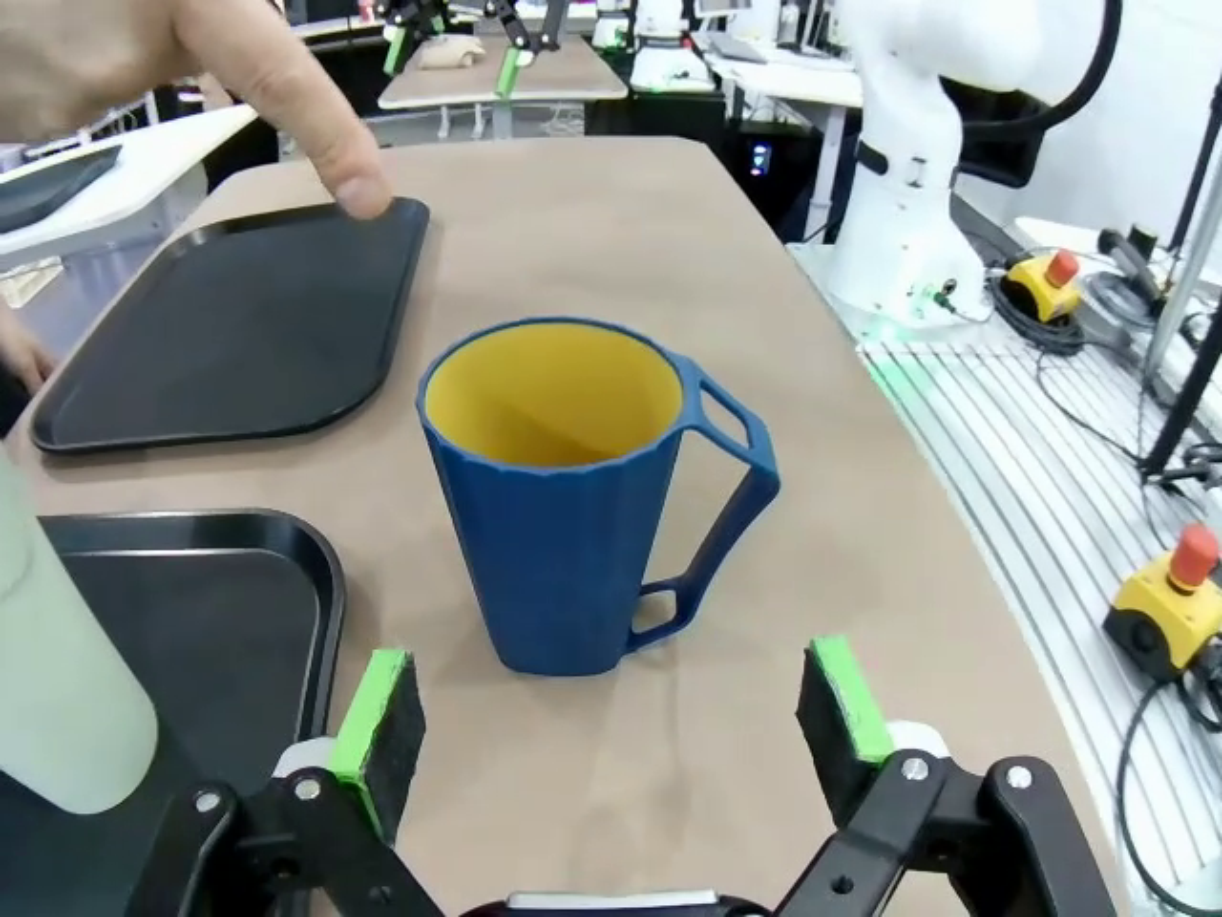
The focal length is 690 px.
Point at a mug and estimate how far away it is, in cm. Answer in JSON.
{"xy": [564, 518], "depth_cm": 18.1}
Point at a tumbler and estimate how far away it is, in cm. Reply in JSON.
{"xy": [58, 669], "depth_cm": 15.8}
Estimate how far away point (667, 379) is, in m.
0.210
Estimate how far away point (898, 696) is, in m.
0.250
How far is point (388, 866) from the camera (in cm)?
7.6
